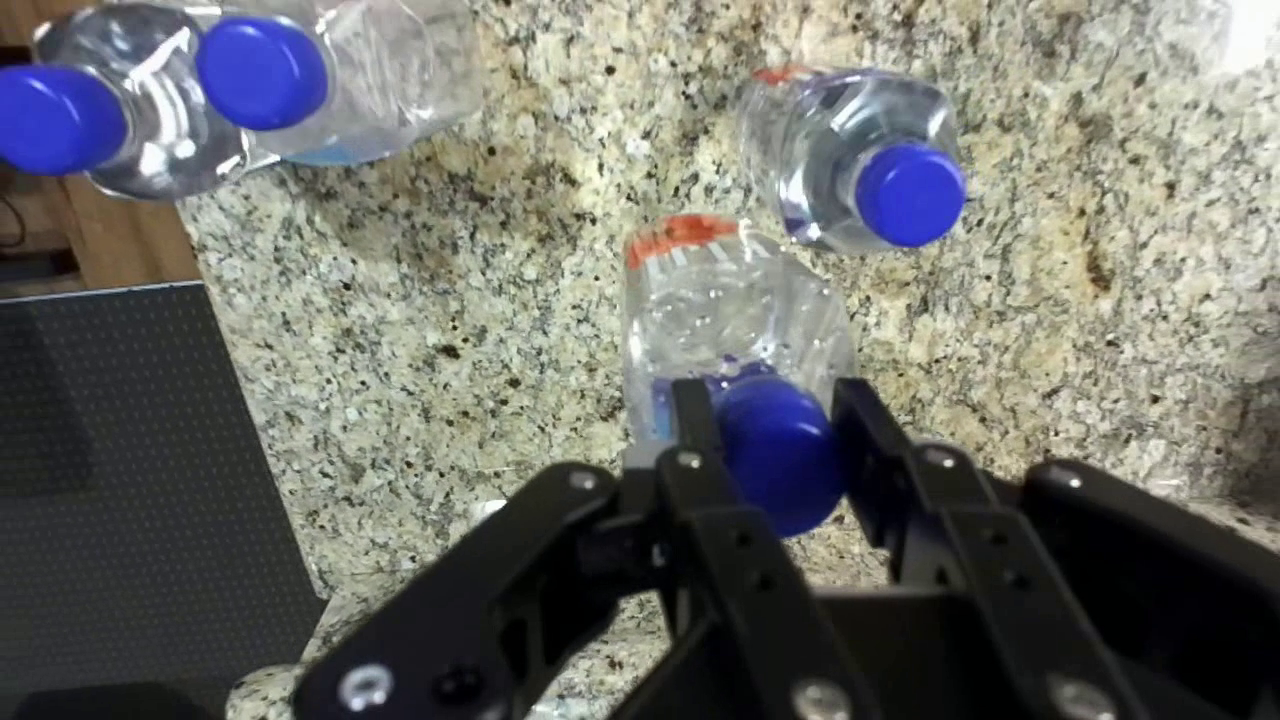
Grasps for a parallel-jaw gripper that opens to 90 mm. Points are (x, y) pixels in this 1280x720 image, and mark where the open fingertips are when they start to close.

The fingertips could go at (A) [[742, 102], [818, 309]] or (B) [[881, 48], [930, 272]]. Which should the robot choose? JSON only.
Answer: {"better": "B", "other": "misses"}

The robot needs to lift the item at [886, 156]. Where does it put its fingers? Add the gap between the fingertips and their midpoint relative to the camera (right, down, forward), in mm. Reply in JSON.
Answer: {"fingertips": [[774, 245], [971, 79]], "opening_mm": 81, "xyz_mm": [75, -66, 247]}

